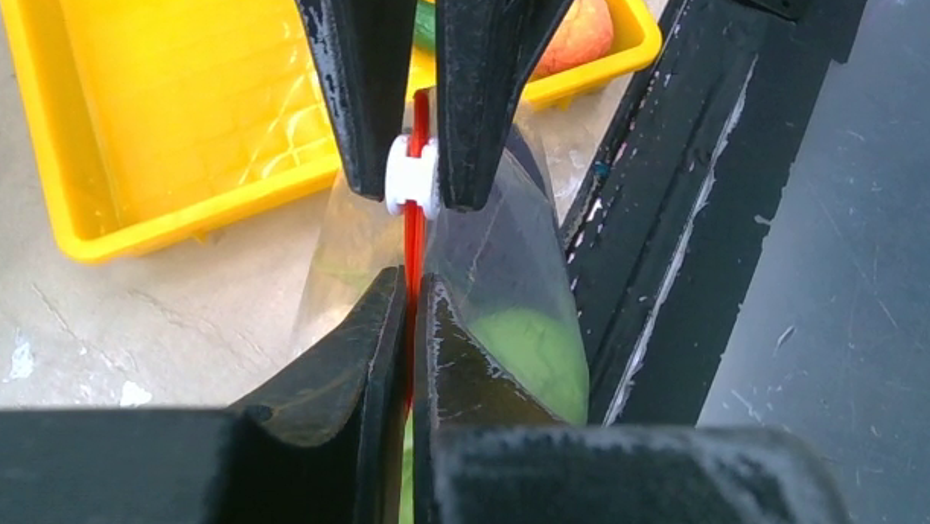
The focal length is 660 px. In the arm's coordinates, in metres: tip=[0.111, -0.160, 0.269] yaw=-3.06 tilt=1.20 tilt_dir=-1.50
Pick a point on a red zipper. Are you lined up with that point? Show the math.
Red zipper: pixel (420, 131)
Spot straight below the gripper: (416, 283)
Error right in the picture ~ 0.001 m
Error up in the picture ~ 0.023 m
Picture right, in the arm's axes = (cos(yaw), sin(yaw)) = (cos(-3.06), sin(-3.06)) = (-0.997, -0.082)
Picture up, in the arm's axes = (-sin(yaw), cos(yaw)) = (0.082, -0.997)
Move = error right * picture right + error up * picture up = 0.001 * (-0.997, -0.082) + 0.023 * (0.082, -0.997) = (0.001, -0.023) m
New position = tip + move = (0.111, -0.160) + (0.001, -0.023) = (0.112, -0.183) m
Distance to move = sqrt(0.001**2 + (-0.023)**2) = 0.023 m
Lined up (within 0.02 m)? 0.023 >= 0.02, so no
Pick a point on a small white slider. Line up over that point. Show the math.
Small white slider: pixel (411, 174)
Spot straight below the gripper: (416, 283)
Error right in the picture ~ -0.001 m
Error up in the picture ~ 0.014 m
Picture right, in the arm's axes = (cos(yaw), sin(yaw)) = (cos(-3.06), sin(-3.06)) = (-0.997, -0.082)
Picture up, in the arm's axes = (-sin(yaw), cos(yaw)) = (0.082, -0.997)
Move = error right * picture right + error up * picture up = -0.001 * (-0.997, -0.082) + 0.014 * (0.082, -0.997) = (0.002, -0.014) m
New position = tip + move = (0.111, -0.160) + (0.002, -0.014) = (0.113, -0.174) m
Distance to move = sqrt(0.002**2 + (-0.014)**2) = 0.014 m
Lined up before moving (within 0.02 m)? 0.014 < 0.02, so yes
